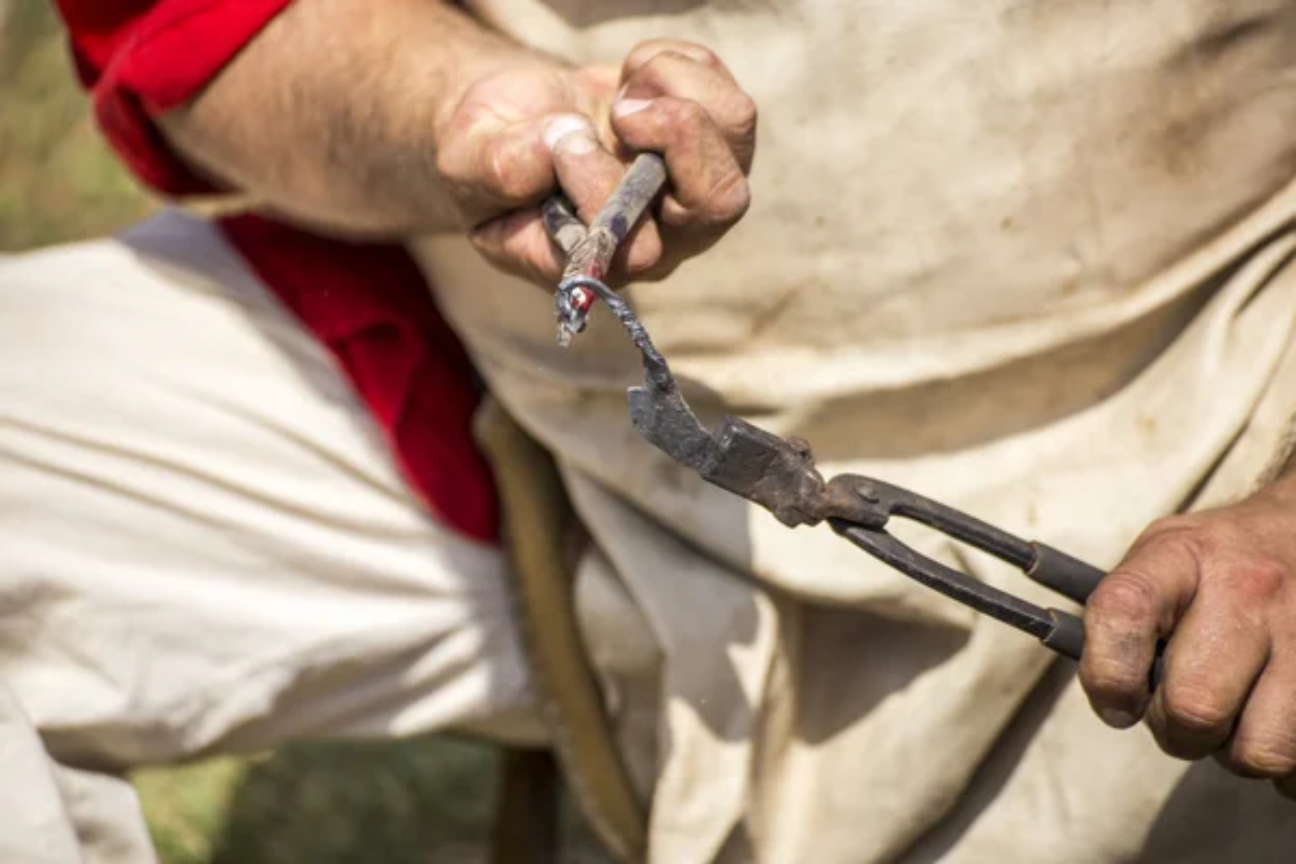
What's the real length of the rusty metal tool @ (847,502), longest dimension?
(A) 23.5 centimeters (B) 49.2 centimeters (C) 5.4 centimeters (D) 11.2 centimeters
(A)
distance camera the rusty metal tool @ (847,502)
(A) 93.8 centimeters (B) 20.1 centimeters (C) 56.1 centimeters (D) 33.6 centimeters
(A)
